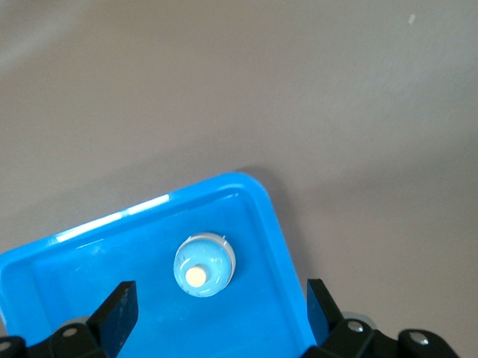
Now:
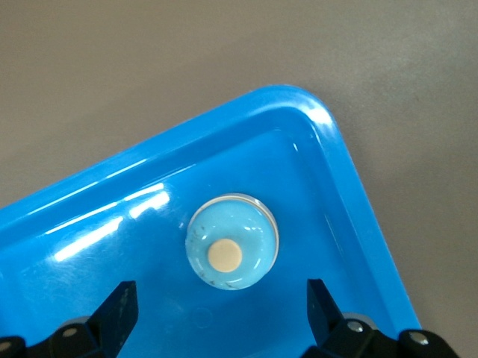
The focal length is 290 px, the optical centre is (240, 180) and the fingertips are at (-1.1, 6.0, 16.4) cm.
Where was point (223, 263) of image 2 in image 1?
[195, 280]
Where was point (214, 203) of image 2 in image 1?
[192, 241]
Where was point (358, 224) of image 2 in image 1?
[280, 262]
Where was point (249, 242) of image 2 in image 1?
[212, 267]
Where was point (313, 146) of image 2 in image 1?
[255, 212]
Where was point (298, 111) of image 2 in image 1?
[247, 190]
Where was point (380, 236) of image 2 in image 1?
[293, 271]
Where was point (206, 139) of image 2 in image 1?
[188, 202]
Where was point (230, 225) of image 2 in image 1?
[201, 256]
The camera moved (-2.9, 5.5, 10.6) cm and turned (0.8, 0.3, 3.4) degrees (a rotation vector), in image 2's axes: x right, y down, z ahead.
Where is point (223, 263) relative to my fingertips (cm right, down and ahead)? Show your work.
Match in image 1: (195, 280)
Lens distortion: small
Corrected for the turn = (195, 280) rotated by (-0.8, -0.3, -3.4) degrees = (199, 287)
Shift in x = 199 - 223 = -24 px
Pixels from centre = 199 - 240 = -41 px
Depth = (focal length * move right - pixels from centre * move ahead) / shift = (290 * (-2.9) - (-41) * 10.6) / (-24) = (-841 - (-434.6)) / (-24) = -406.4 / (-24) = 16.9 cm
Right of the camera = (x - centre x) * depth / focal length = (223 - 240) * 16.9 / 290 = -1.0 cm
Down from the camera = (y - centre y) * depth / focal length = (263 - 180) * 16.9 / 290 = 4.8 cm
Offset = (right, down, depth) - fingertips = (-1.0, 4.8, 16.9) - (-1.1, 6.0, 16.4) = (0.1, -1.2, 0.5) cm
Would closing now pinch that exact spot? maybe
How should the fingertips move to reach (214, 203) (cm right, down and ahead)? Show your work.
Match in image 1: (192, 241)
Lens distortion: small
Corrected for the turn = (192, 241) rotated by (-0.8, -0.3, -3.4) degrees = (194, 248)
Shift in y = 248 - 203 = 45 px
Pixels from centre = 248 - 180 = 68 px
Depth = (focal length * move down - pixels from centre * move ahead) / shift = (290 * 5.5 - 68 * 10.6) / 45 = (1595 - 720.8) / 45 = 874.2 / 45 = 19.4 cm
Right of the camera = (x - centre x) * depth / focal length = (214 - 240) * 19.4 / 290 = -1.7 cm
Down from the camera = (y - centre y) * depth / focal length = (203 - 180) * 19.4 / 290 = 1.5 cm
Offset = (right, down, depth) - fingertips = (-1.7, 1.5, 19.4) - (-1.1, 6.0, 16.4) = (-0.6, -4.5, 3.0) cm
Would closing now pinch that exact spot? no
